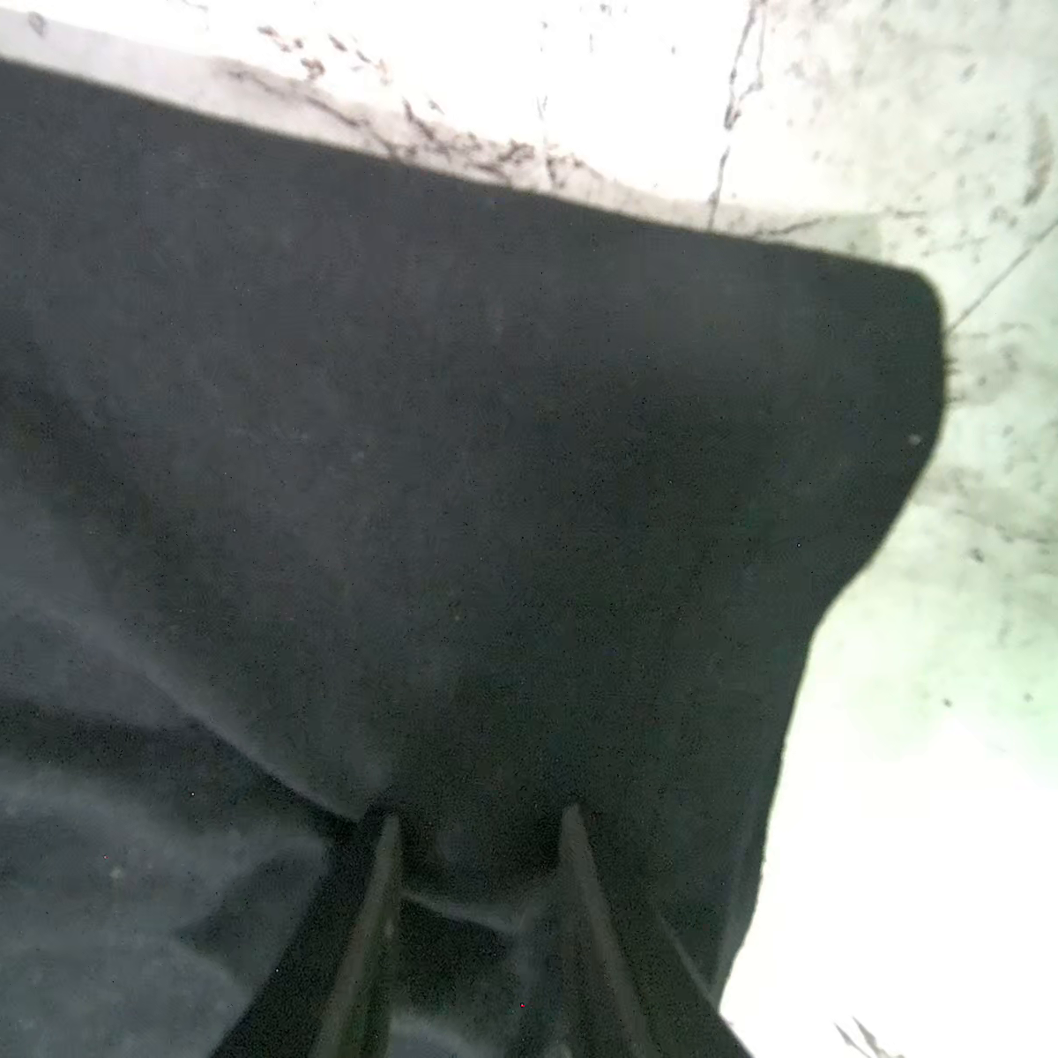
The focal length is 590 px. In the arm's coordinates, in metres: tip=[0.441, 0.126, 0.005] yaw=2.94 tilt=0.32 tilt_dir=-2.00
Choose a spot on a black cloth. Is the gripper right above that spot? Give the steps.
Black cloth: at (232, 487)
Spot straight below the gripper: (489, 853)
Offset right in the picture ~ -0.037 m
Offset up in the picture ~ 0.056 m
Picture right, in the arm's axes = (cos(yaw), sin(yaw)) = (cos(2.94), sin(2.94)) = (-0.980, 0.200)
Picture up, in the arm's axes = (-sin(yaw), cos(yaw)) = (-0.200, -0.980)
Move = offset right * picture right + offset up * picture up = -0.037 * (-0.980, 0.200) + 0.056 * (-0.200, -0.980) = (0.025, -0.062) m
Goal = tip + move = (0.441, 0.126) + (0.025, -0.062) = (0.466, 0.064) m
Distance to move = sqrt(0.025**2 + (-0.062)**2) = 0.067 m
Lined up (within 0.02 m)? 0.067 >= 0.02, so no
